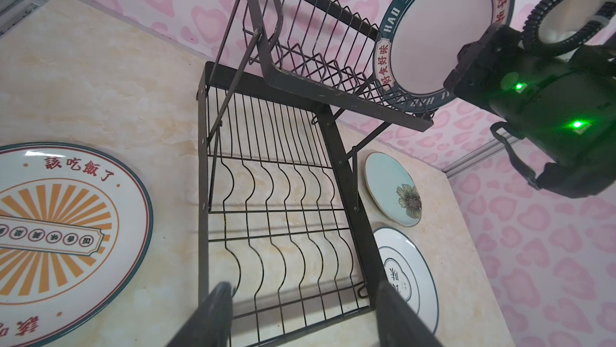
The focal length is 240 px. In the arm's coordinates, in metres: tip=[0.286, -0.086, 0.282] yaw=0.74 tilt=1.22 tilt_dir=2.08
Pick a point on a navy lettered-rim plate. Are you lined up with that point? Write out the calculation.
Navy lettered-rim plate: at (423, 46)
Where the gripper would land if lowered vertically: (176, 343)
Gap right in the image ≈ 0.201 m
Gap up in the image ≈ 0.336 m
Image right, in the arm's axes = (cos(yaw), sin(yaw)) = (cos(0.74), sin(0.74)) = (0.738, 0.674)
Image up, in the arm's axes = (-sin(yaw), cos(yaw)) = (-0.674, 0.738)
Move = gap right · image right + gap up · image up = 0.201 · (0.738, 0.674) + 0.336 · (-0.674, 0.738) = (-0.078, 0.383) m
Target = tip + move = (0.286, -0.086) + (-0.078, 0.383) = (0.208, 0.297) m
Distance to move = √((-0.078)² + 0.383²) = 0.391 m
Lined up (within 0.02 m)? 0.391 ≥ 0.02, so no
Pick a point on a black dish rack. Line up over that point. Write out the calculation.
Black dish rack: at (286, 239)
Where the gripper would land if lowered vertically: (176, 343)
Gap right in the image ≈ 0.130 m
Gap up in the image ≈ 0.135 m
Image right, in the arm's axes = (cos(yaw), sin(yaw)) = (cos(0.74), sin(0.74)) = (0.738, 0.674)
Image up, in the arm's axes = (-sin(yaw), cos(yaw)) = (-0.674, 0.738)
Move = gap right · image right + gap up · image up = 0.130 · (0.738, 0.674) + 0.135 · (-0.674, 0.738) = (0.005, 0.187) m
Target = tip + move = (0.286, -0.086) + (0.005, 0.187) = (0.291, 0.101) m
Distance to move = √(0.005² + 0.187²) = 0.187 m
Lined up already (within 0.02 m)? 0.187 ≥ 0.02, so no
